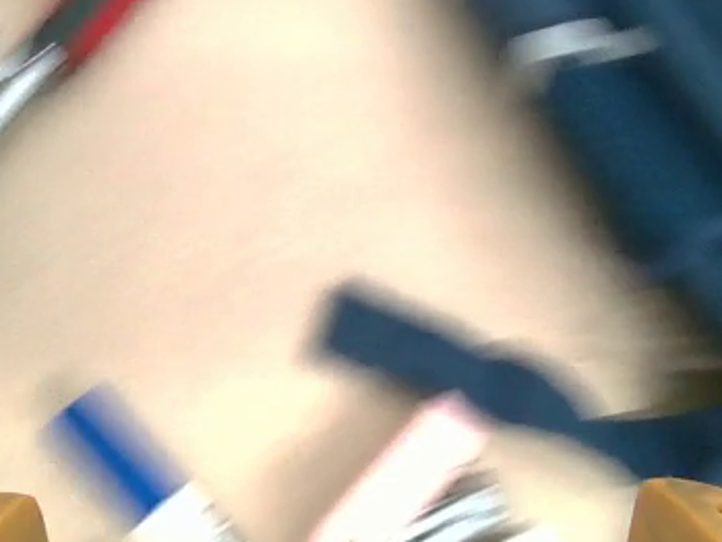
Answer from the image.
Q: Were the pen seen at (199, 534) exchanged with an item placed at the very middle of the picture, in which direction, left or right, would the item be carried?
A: left
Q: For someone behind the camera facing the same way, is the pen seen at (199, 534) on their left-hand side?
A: yes
